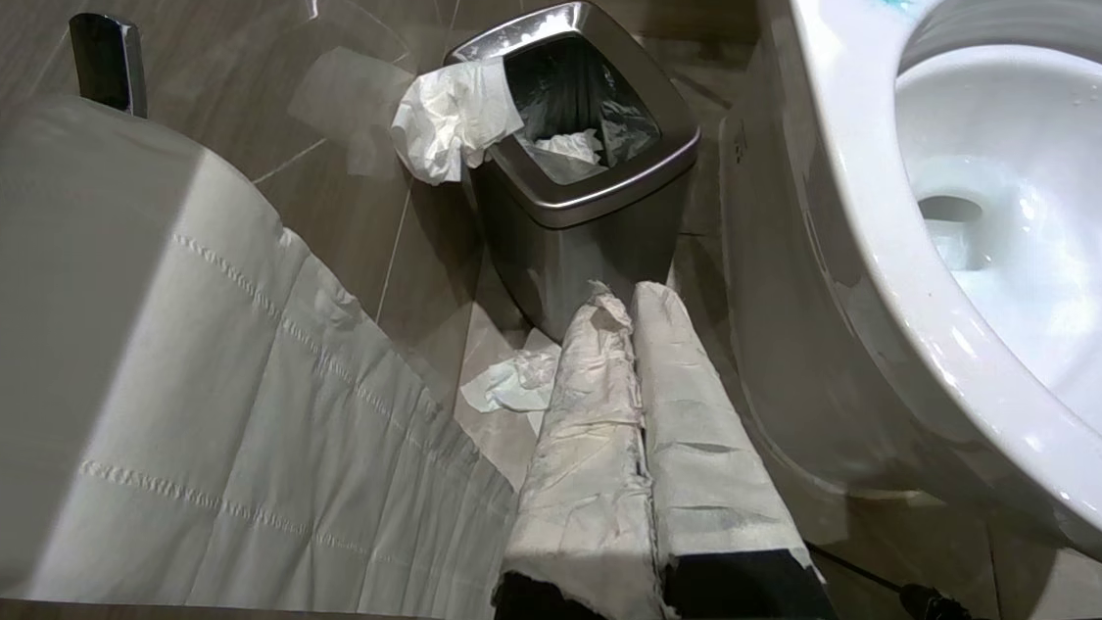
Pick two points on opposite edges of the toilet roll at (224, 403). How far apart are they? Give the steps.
Actual span: about 11.0 cm
Edges: (211, 605), (240, 172)
Apparent span = sqrt((240 - 211)^2 + (605 - 172)^2) = 434 px
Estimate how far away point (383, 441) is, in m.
0.26
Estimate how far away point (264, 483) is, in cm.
18.0
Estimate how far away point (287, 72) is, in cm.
34.6
